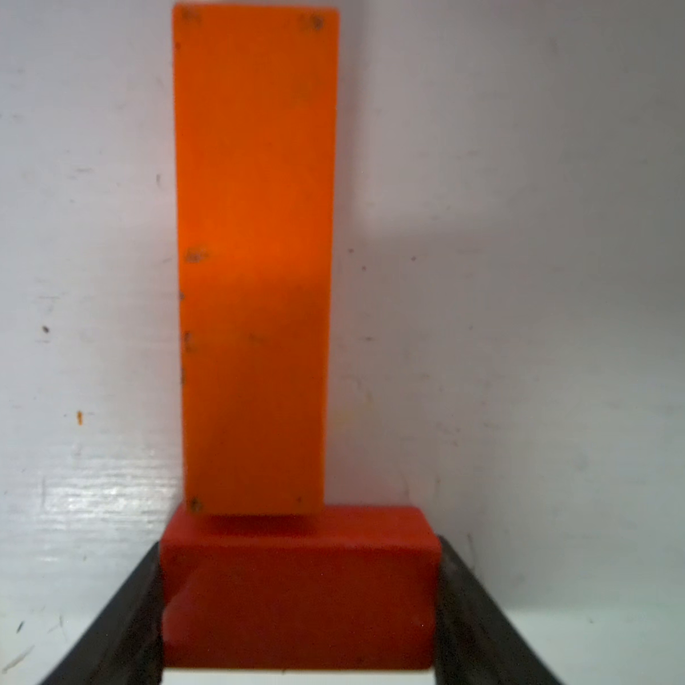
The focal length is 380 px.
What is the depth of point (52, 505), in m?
0.087
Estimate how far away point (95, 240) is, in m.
0.077
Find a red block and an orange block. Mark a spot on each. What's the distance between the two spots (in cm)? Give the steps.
Red block: at (298, 611), depth: about 7.5 cm
Orange block: at (256, 261), depth: about 6.6 cm
Difference across the image: about 6.2 cm
Depth difference = 7.5 - 6.6 = 0.9 cm
Straight-line distance = sqrt(difference across the image^2 + depth difference^2) = sqrt(6.2^2 + 0.9^2) = 6.3 cm
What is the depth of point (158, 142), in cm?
7.4
